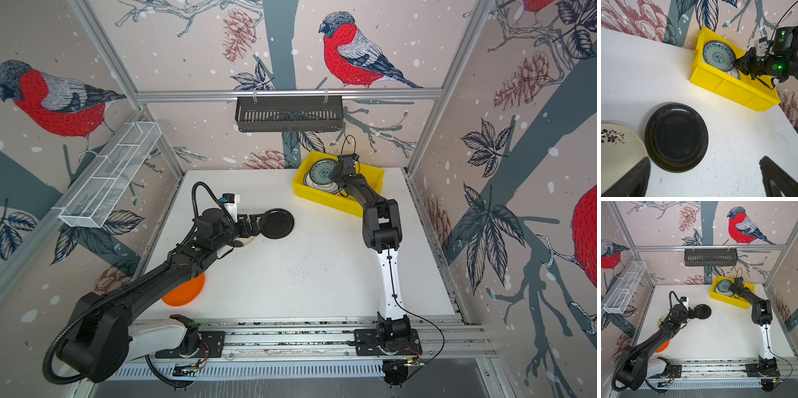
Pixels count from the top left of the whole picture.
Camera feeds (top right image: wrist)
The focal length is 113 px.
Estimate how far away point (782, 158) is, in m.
0.421
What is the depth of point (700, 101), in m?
0.372
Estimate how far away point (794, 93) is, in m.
0.640
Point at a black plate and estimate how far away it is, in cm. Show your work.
Pixel: (676, 137)
Edge pixels: (646, 148), (706, 127)
Span in the image = √((706 − 646)² + (148 − 127)²) = 64 px
Physical span ≈ 15.2 cm
Depth = focal length × physical span / span in the image = 113 × 15.2 / 64 = 26.8 cm
